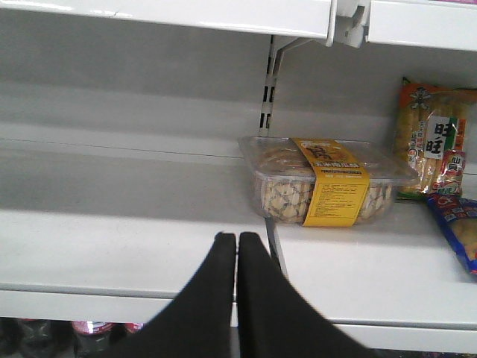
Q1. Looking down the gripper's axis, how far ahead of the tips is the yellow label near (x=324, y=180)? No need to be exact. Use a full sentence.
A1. The fingertips would draw even with the yellow label near (x=324, y=180) after a forward move of 0.34m.

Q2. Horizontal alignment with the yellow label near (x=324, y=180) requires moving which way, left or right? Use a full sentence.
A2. The lateral correction needed for the yellow label near (x=324, y=180) is to the right.

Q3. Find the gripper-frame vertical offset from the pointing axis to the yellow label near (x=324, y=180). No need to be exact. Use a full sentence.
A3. The TCP, moving up or down in gripper coordinates to center on the yellow label near (x=324, y=180), needs to go 0.12m down.

